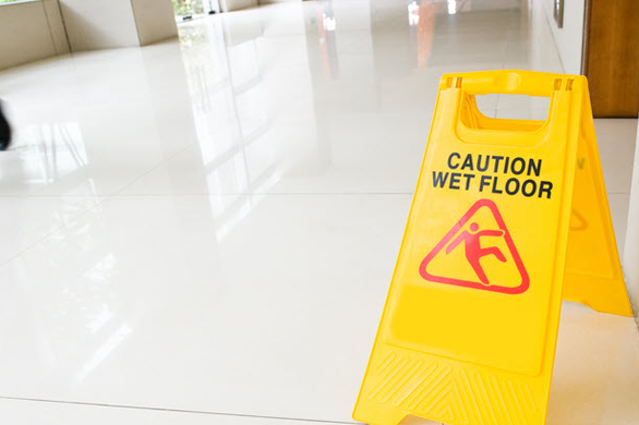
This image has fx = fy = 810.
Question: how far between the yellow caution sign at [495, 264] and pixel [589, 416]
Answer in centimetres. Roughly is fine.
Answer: 30

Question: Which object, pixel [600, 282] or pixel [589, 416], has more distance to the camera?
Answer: pixel [600, 282]

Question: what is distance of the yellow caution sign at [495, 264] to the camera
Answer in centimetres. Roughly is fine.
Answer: 128

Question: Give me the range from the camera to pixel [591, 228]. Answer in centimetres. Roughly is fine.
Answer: 143

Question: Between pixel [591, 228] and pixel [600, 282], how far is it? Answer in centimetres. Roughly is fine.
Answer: 13

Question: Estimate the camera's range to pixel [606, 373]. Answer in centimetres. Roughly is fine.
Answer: 140

